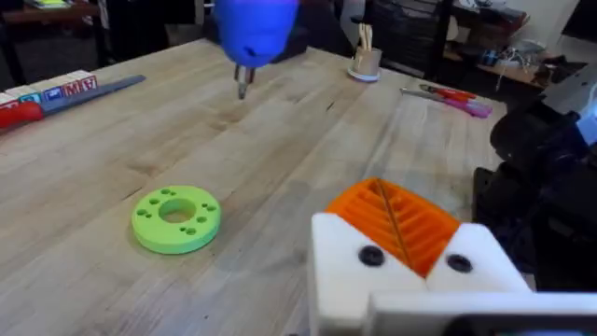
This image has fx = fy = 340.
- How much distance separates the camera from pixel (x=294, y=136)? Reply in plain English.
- Roughly 55.8 centimetres from the viewpoint.
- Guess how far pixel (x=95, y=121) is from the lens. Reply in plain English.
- It's about 50.5 centimetres away.
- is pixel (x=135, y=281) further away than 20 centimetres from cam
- Yes.
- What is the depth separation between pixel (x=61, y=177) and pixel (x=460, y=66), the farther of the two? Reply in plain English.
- It's 132.2 centimetres deeper.
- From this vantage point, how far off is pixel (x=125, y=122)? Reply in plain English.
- The camera is 51.5 centimetres from pixel (x=125, y=122).
